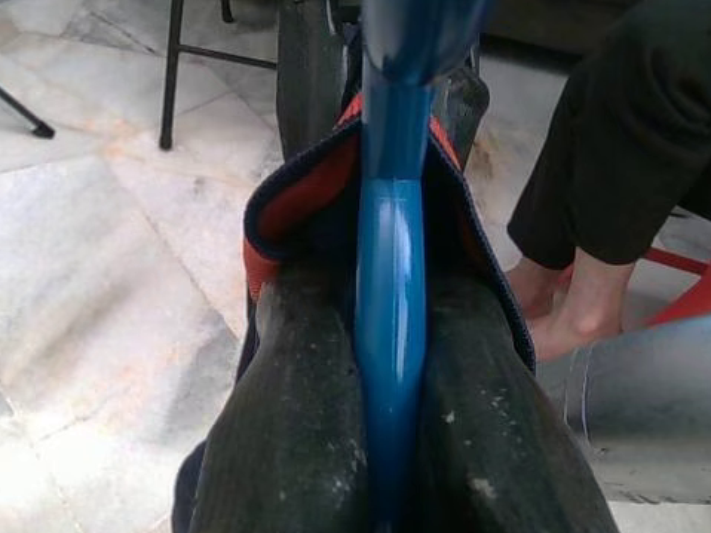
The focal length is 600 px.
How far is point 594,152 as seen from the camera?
25.33 inches

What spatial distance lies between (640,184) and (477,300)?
0.619m

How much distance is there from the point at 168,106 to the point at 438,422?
110.6cm

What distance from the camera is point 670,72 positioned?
54.8 centimetres

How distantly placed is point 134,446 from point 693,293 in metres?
0.742

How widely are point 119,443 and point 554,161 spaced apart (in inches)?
26.88

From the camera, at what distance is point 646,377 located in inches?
12.69

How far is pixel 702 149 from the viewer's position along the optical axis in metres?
0.582

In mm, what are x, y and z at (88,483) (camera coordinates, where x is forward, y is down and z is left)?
(764, 286, 352)

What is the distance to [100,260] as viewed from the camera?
0.945 m

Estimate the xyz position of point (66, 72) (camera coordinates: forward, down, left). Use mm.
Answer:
(1155, -391, 581)

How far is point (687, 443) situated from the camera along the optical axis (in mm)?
305

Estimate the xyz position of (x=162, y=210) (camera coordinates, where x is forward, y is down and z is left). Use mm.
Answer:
(1019, -98, 336)

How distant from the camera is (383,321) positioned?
2.70 inches

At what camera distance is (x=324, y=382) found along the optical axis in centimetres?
6.2

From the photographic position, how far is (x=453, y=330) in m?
0.072

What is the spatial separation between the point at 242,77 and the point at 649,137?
870 millimetres

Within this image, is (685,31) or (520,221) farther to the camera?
(520,221)

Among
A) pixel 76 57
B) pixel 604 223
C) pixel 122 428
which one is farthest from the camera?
pixel 76 57

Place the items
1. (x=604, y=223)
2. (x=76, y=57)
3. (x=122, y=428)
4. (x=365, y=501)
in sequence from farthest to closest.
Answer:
(x=76, y=57) > (x=122, y=428) > (x=604, y=223) > (x=365, y=501)

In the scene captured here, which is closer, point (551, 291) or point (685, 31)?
point (685, 31)

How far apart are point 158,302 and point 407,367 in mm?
917

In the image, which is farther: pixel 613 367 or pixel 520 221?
pixel 520 221
